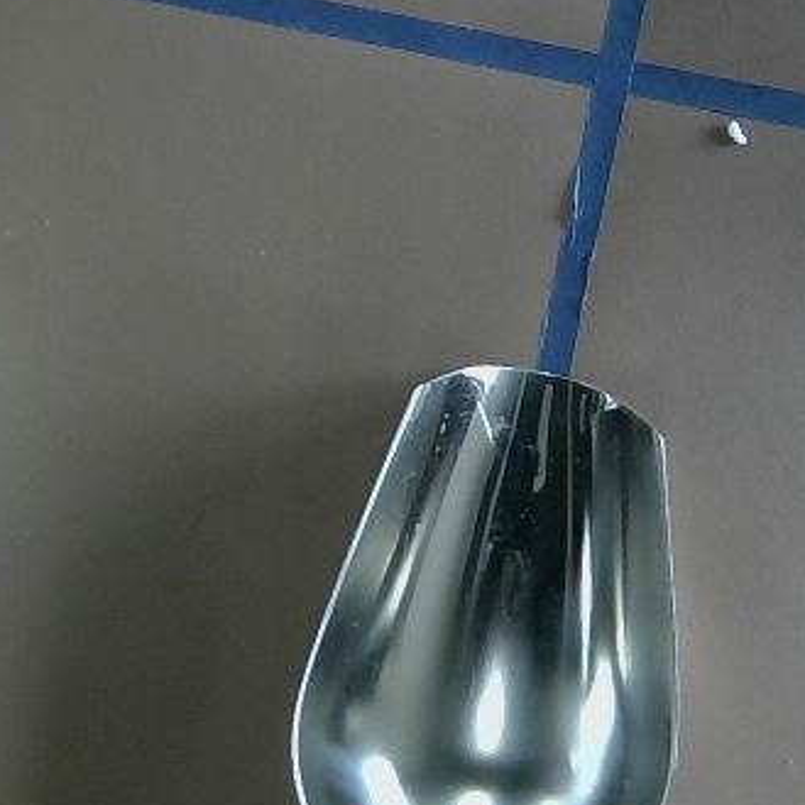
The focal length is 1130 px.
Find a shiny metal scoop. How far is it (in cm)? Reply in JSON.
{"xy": [493, 701], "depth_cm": 29.8}
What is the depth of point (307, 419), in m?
0.33
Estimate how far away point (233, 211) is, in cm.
32.6
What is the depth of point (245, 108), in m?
0.33
